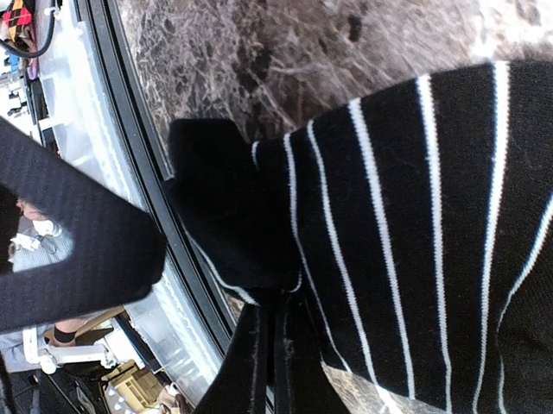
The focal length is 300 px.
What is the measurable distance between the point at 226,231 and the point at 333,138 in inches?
1.36

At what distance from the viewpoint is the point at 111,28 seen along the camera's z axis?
14.4 cm

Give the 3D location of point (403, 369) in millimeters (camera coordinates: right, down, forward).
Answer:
(38, 46, 68)

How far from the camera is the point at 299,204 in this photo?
0.075 metres

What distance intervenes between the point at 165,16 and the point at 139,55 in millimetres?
36

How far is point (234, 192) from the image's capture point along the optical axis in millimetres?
76

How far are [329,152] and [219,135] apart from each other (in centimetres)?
3.2

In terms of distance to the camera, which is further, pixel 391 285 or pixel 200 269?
pixel 200 269

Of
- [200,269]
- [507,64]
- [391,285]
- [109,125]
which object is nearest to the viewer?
[507,64]

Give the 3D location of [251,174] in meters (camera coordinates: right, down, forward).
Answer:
(-0.005, -0.008, 0.080)

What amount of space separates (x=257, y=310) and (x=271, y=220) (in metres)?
0.026

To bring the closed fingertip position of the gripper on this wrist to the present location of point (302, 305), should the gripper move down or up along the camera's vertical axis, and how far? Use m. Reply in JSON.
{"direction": "up", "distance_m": 0.022}

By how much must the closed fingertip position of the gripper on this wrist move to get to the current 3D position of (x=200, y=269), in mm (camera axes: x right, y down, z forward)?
(-35, -19, 52)

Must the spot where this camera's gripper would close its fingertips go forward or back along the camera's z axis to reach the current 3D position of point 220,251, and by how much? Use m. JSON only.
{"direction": "back", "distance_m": 0.019}

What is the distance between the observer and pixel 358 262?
0.067m

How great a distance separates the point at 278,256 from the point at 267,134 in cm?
3.3

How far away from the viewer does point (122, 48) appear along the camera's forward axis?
0.457 ft

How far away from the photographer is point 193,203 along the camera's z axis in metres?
0.072

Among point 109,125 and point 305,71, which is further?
point 109,125

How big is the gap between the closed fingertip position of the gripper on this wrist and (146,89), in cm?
13.1

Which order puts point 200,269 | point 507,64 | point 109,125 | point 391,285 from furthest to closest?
point 109,125 > point 200,269 > point 391,285 > point 507,64

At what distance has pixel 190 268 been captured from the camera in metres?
0.152

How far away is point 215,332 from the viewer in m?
0.159

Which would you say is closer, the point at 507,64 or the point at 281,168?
the point at 507,64

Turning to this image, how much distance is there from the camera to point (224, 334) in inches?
6.04

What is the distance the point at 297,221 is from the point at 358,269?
0.020m

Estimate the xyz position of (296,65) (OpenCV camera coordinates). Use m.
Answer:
(0.007, -0.034, 0.065)
